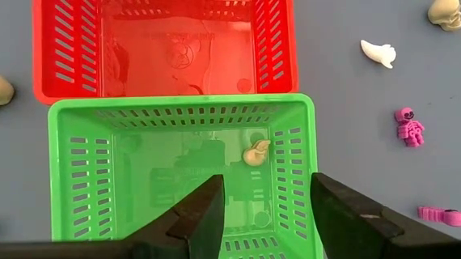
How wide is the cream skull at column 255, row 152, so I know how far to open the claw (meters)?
0.015 m
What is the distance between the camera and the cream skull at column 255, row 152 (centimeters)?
20.0 cm
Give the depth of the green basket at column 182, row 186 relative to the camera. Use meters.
0.205 m
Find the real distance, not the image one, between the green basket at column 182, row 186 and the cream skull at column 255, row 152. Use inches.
2.5 in
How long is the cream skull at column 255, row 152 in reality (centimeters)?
2.3 cm
